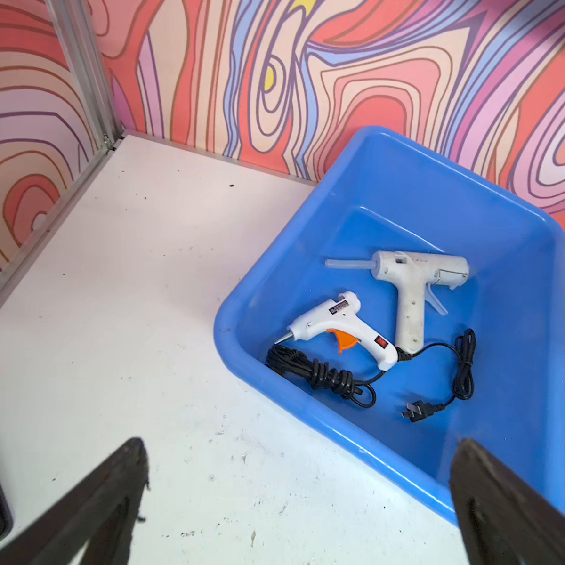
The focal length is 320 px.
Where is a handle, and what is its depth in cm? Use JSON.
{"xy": [410, 295], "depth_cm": 43.8}
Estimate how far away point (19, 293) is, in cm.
36.6
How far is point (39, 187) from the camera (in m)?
0.450
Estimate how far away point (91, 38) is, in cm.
44.6
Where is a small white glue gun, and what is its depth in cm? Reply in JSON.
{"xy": [332, 316], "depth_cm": 39.7}
